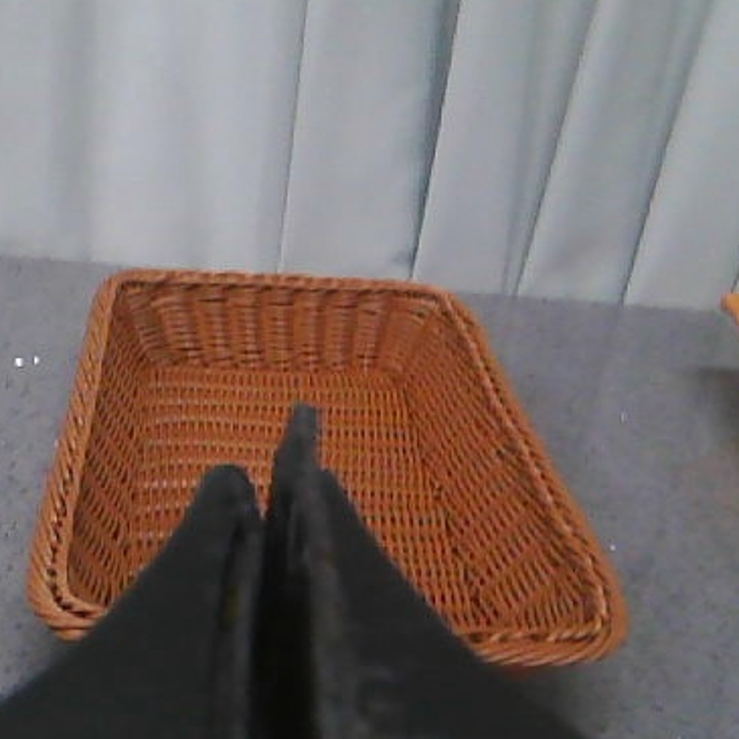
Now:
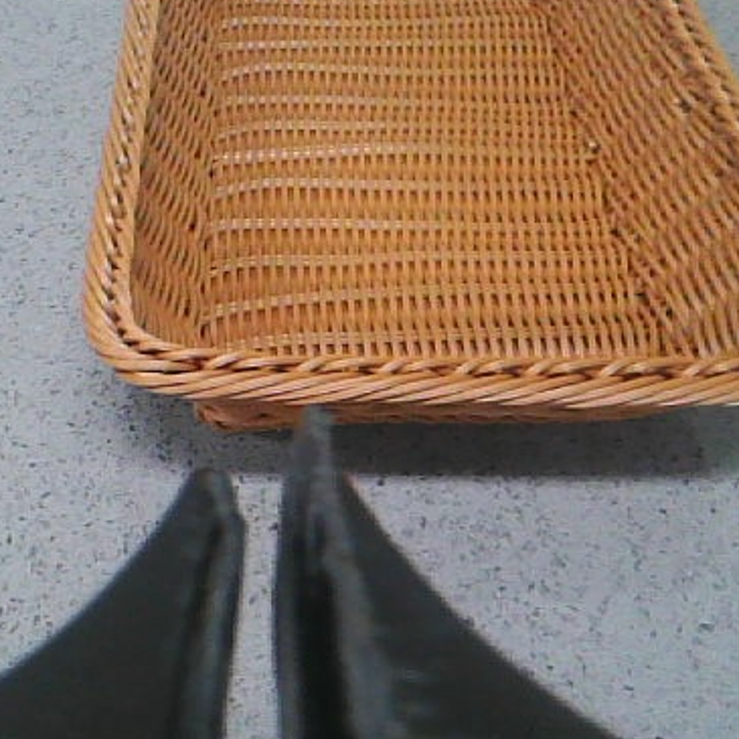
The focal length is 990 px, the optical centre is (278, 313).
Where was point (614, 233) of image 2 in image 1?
[454, 551]
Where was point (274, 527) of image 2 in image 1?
out of view
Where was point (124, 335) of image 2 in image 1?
[60, 601]
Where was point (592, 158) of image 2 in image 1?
[437, 495]
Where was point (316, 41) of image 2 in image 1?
[223, 401]
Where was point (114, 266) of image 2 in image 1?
[55, 550]
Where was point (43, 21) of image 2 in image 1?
[2, 379]
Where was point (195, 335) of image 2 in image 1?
hidden
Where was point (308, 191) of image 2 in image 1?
hidden
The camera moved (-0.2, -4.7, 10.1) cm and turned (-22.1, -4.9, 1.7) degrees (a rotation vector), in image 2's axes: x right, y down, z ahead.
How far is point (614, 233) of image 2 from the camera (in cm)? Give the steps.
Same point in image 1: (454, 551)
Lens distortion: small
Without the rotation = (454, 551) rotated by (22.1, 4.9, -1.7) degrees = (542, 158)
Parallax in y = 158 - 233 = -75 px
Pixels from centre = 158 - 313 = -155 px
Depth = (focal length · move down - pixels from centre · move ahead) / parallax = (990 · (-4.7) - (-155) · 10.1) / (-75) = (-4653 - (-1565.5)) / (-75) = -3087.5 / (-75) = 41.2 cm
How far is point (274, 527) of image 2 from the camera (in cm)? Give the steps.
Same point in image 1: out of view, so can't triangulate
Depth by eye ≈ 33.6 cm
